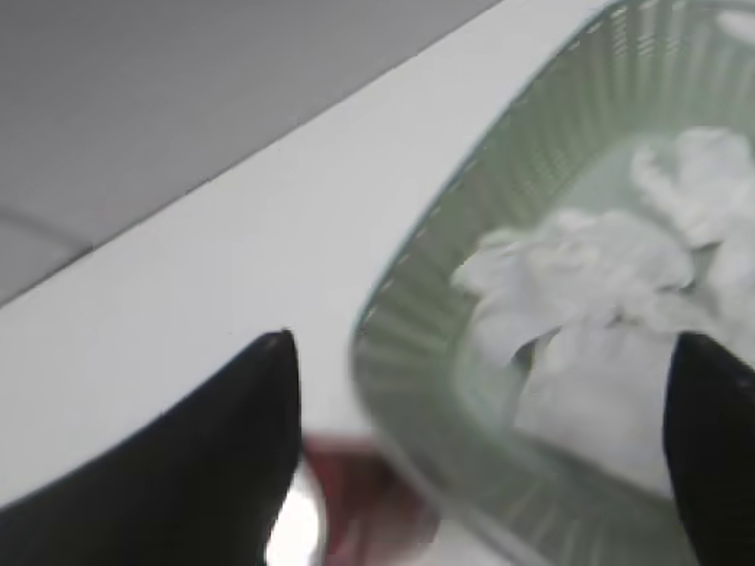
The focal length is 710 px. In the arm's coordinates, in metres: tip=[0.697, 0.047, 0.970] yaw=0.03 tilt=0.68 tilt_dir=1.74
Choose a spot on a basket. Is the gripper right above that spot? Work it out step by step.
Basket: at (655, 67)
Going straight down, the gripper lands at: (523, 414)
Offset right in the picture ≈ 0.058 m
Offset up in the picture ≈ 0.137 m
Picture right, in the arm's axes = (cos(yaw), sin(yaw)) = (cos(0.03), sin(0.03)) = (1.000, 0.030)
Picture up, in the arm's axes = (-sin(yaw), cos(yaw)) = (-0.030, 1.000)
Move = offset right × picture right + offset up × picture up = 0.058 × (1.000, 0.030) + 0.137 × (-0.030, 1.000) = (0.054, 0.139) m
Goal = tip + move = (0.697, 0.047) + (0.054, 0.139) = (0.751, 0.186) m
Distance to move = √(0.054² + 0.139²) = 0.149 m
Lined up (within 0.02 m)? 0.149 ≥ 0.02, so no
